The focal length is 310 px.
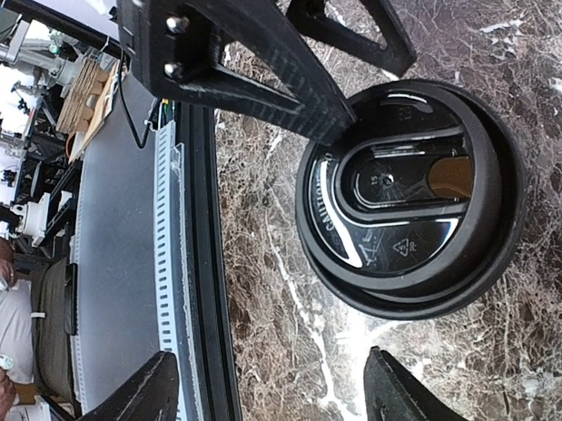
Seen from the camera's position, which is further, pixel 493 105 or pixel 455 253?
pixel 493 105

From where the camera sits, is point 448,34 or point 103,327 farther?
point 103,327

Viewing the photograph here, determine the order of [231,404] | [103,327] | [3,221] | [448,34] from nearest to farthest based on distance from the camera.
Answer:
[448,34], [231,404], [103,327], [3,221]

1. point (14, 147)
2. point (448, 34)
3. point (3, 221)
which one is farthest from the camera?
point (14, 147)

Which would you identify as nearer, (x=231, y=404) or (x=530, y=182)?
(x=530, y=182)

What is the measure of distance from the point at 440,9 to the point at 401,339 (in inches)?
10.83

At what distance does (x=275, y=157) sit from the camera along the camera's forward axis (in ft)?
0.958

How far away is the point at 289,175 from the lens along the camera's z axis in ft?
0.912

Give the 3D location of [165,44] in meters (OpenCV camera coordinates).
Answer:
(-0.039, -0.057, 0.092)

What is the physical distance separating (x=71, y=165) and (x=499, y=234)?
2.906 ft

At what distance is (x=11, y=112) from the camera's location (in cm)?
230.0

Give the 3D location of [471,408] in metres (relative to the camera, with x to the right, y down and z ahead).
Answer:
(0.126, 0.129, 0.148)

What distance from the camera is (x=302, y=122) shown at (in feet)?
0.325

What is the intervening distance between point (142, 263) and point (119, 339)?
0.141 meters

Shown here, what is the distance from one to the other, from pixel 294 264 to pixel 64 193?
762 mm

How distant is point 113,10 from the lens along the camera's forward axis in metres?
0.310

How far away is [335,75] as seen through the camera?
0.269 metres

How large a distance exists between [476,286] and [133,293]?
0.433 metres

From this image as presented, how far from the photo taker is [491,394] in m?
0.144

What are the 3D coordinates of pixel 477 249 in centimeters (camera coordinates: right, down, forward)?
(5.4, 1.0, 7.3)

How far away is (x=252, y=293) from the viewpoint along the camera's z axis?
27.6cm

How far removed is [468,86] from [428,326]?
175 mm

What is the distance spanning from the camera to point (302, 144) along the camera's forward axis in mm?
276
